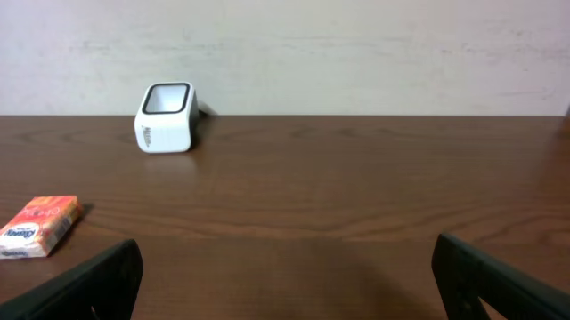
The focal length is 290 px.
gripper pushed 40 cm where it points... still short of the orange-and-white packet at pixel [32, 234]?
no
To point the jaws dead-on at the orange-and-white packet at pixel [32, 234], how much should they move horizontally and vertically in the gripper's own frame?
left by 25.6 cm and down by 12.0 cm
